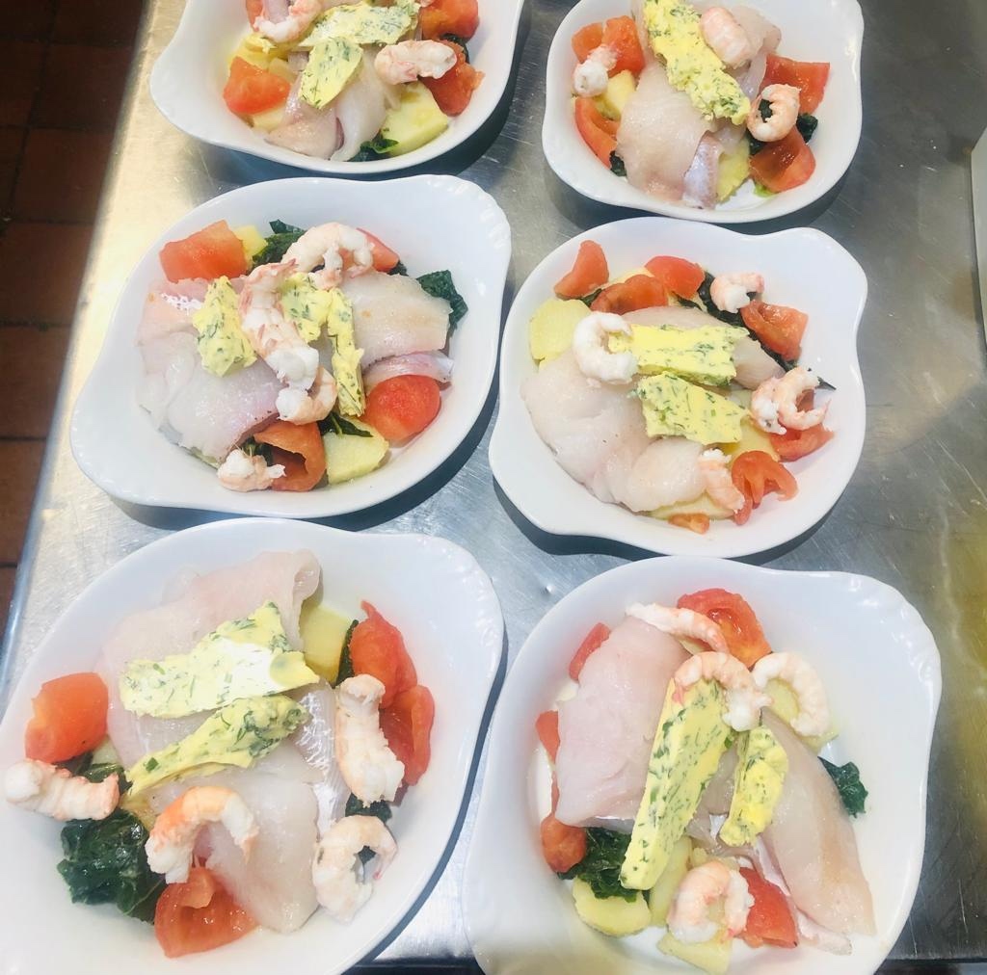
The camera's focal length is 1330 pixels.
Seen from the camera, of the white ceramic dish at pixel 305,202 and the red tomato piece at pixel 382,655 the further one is the white ceramic dish.
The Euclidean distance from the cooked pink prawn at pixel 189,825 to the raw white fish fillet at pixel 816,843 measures 9.0 inches.
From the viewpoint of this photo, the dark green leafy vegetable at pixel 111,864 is 19.0 inches away.
